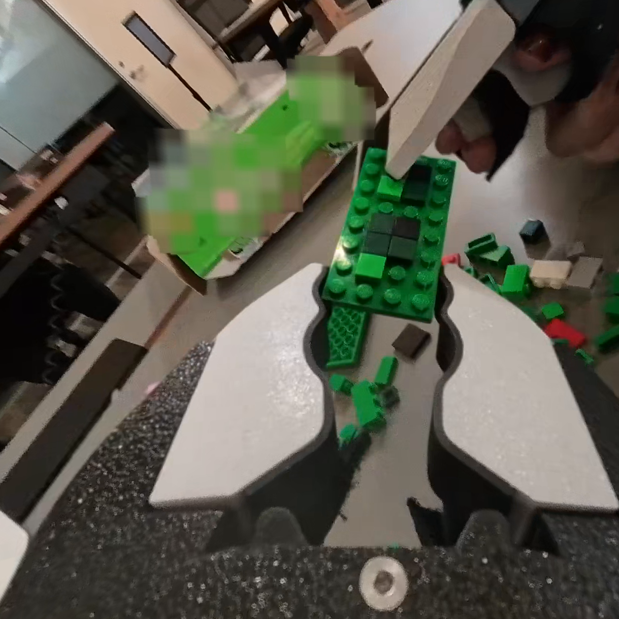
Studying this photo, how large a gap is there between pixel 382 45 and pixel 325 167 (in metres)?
0.319

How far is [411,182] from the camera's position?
0.428 feet

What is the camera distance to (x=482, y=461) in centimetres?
6.4

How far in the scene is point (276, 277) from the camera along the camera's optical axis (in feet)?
1.163

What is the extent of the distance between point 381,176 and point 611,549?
116 mm

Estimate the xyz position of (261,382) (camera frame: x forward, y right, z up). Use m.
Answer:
(0.086, -0.008, -0.015)

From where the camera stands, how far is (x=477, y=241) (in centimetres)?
20.9

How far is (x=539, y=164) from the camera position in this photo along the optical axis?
0.222m

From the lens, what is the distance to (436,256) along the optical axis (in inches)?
4.55

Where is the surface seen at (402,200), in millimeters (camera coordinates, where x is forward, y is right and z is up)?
(129, 32, 36)

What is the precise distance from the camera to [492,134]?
0.535ft

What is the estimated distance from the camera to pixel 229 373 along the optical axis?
0.089 meters

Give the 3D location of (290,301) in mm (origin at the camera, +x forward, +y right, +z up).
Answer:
(110, -4, 2)

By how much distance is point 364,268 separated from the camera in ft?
0.380
